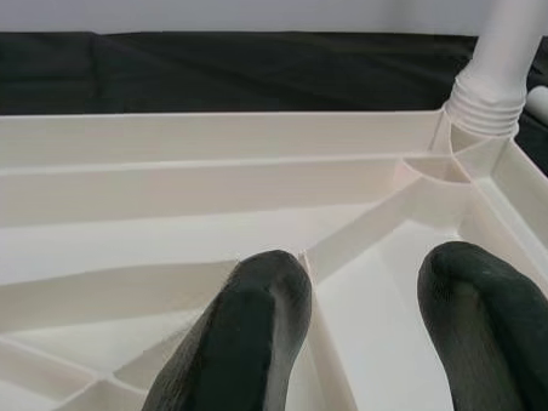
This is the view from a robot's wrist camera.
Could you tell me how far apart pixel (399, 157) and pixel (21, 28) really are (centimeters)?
About 37.8 centimeters
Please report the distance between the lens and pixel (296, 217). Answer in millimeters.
About 247 millimeters
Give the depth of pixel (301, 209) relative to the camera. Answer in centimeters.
About 25.2 centimeters
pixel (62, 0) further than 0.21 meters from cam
Yes
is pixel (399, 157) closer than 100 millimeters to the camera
No
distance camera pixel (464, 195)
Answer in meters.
About 0.251 meters
